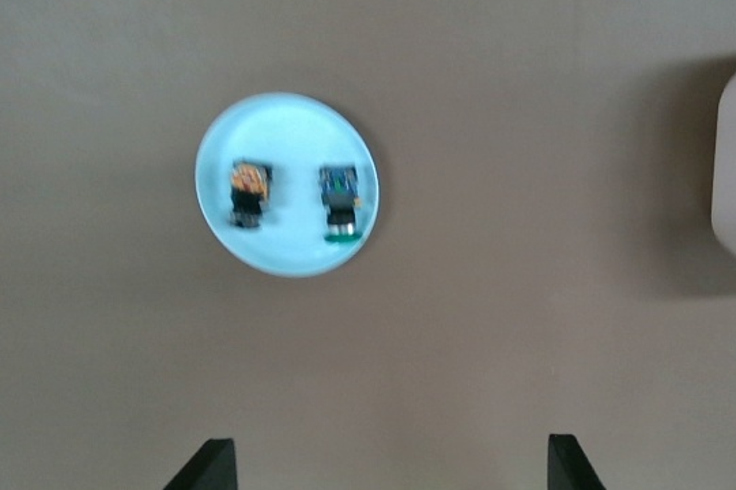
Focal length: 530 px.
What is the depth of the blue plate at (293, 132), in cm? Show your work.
Real span ~ 18.8 cm
Edge pixels: (219, 116), (355, 252)
Span in the image = sqrt((355 - 219)**2 + (252 - 116)**2) = 192 px
Depth = focal length * real span / span in the image = 530 * 18.8 / 192 = 51.9 cm
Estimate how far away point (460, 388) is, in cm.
62.6
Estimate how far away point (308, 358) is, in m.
0.615
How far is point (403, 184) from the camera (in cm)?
54.6
